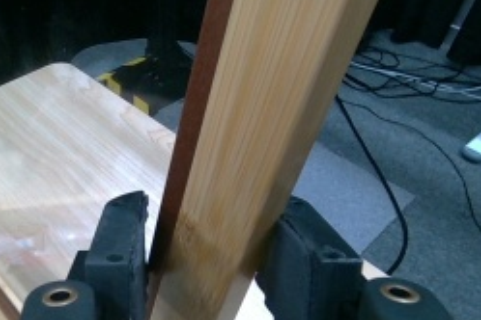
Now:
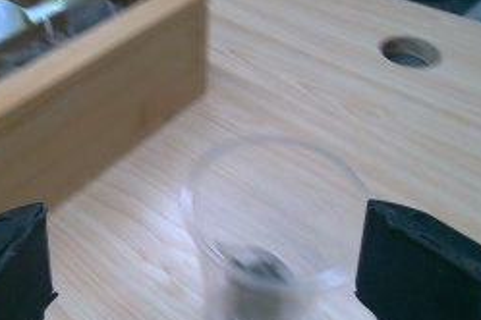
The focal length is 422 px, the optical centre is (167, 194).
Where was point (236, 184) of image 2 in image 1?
out of view
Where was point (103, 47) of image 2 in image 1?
out of view
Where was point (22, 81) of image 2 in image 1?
out of view
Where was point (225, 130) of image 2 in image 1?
out of view
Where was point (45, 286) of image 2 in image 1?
on the gripper
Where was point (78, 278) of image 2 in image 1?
out of view
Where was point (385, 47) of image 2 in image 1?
out of view
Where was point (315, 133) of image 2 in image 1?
out of view
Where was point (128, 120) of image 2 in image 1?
out of view
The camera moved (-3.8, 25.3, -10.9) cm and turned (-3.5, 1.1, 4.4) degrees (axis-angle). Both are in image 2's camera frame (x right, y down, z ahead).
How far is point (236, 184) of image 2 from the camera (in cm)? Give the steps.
In image 1: out of view, so can't triangulate
Depth by eye ≈ 17.9 cm
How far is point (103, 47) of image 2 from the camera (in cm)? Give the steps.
In image 1: out of view, so can't triangulate
Depth by eye ≈ 24.3 cm
